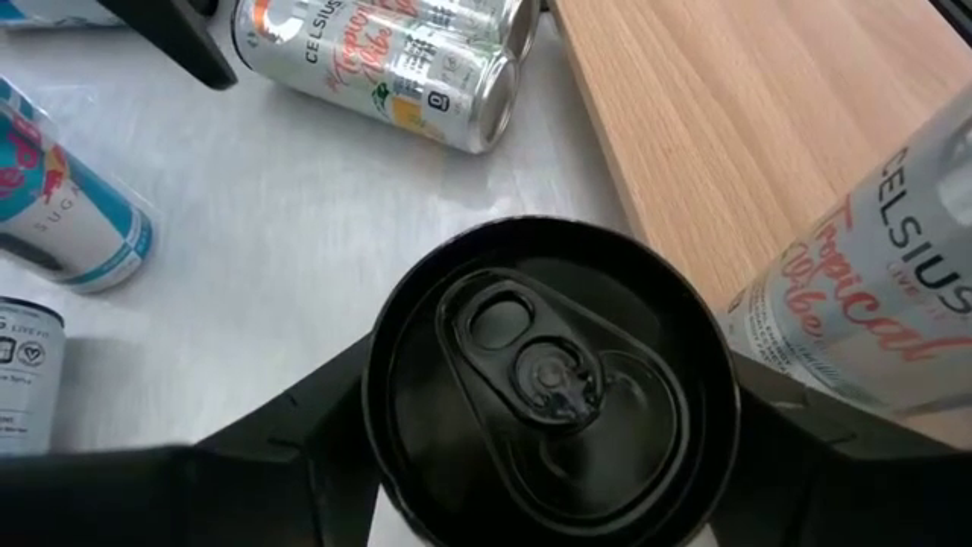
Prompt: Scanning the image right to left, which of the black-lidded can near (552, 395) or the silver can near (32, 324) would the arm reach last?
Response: the silver can

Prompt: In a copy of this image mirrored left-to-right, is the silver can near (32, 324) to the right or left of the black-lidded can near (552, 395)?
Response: right

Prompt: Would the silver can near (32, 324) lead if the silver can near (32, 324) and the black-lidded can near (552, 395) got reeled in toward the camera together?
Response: no

